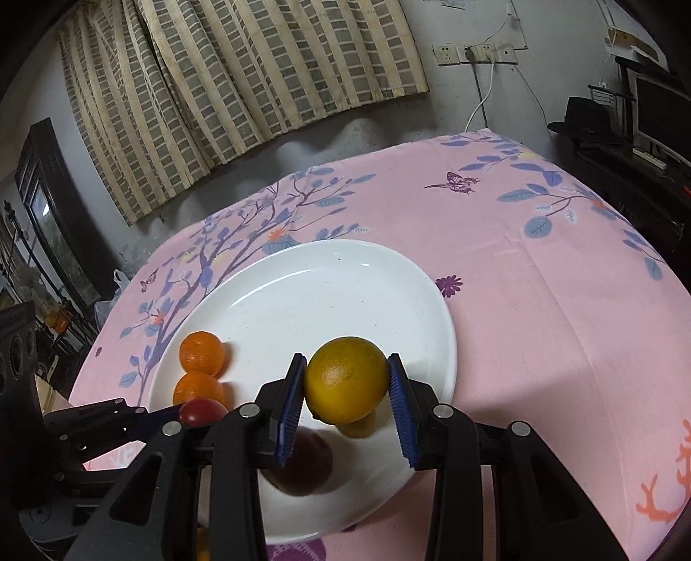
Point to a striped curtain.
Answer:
(241, 74)

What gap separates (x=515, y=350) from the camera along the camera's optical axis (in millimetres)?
140

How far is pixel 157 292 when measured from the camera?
398 millimetres

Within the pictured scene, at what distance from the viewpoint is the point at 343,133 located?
0.824 m

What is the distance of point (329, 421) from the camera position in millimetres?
102

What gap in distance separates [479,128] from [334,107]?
529 mm

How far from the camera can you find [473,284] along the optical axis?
19.0 cm

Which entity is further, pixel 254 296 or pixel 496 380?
pixel 254 296

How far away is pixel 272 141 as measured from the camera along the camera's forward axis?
0.832 m

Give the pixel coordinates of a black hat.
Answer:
[587,118]

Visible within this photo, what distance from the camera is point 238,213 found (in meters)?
0.501

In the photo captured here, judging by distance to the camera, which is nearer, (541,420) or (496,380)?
(541,420)

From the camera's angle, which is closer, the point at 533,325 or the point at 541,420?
the point at 541,420

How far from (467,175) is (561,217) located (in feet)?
0.542

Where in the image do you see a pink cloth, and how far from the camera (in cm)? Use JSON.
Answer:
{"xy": [518, 311], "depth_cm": 15.7}

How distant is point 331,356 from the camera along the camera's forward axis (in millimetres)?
106

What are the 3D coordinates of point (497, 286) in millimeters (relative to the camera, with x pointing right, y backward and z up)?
(113, -178, 6)

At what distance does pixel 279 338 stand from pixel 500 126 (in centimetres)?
105.2

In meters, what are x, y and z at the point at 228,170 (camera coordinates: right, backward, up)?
(-0.471, -0.897, 0.492)
